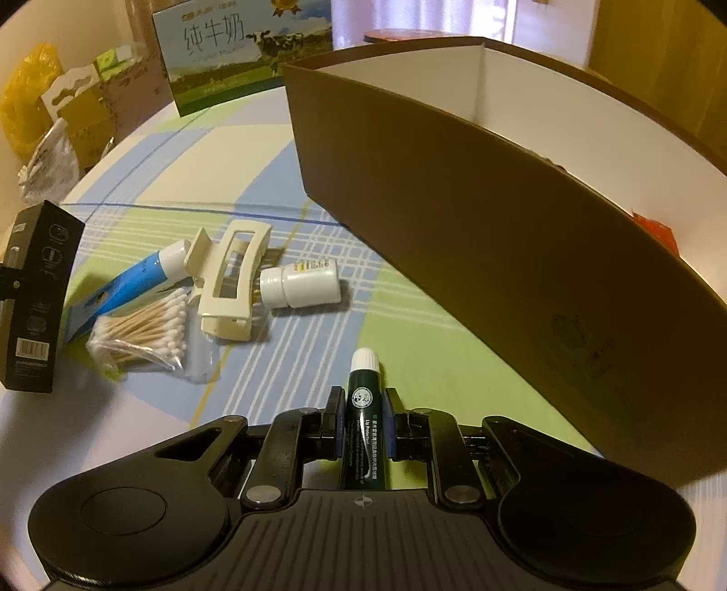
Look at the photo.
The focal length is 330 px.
* **camera range to the brown cardboard box at (499, 218) (millimeters):** 128
* **the point at (485, 170) observed depth (millimeters):** 118
* **the point at (328, 242) range from camera (millimeters):** 249
* **measured depth of the point at (571, 106) (millimeters):** 242
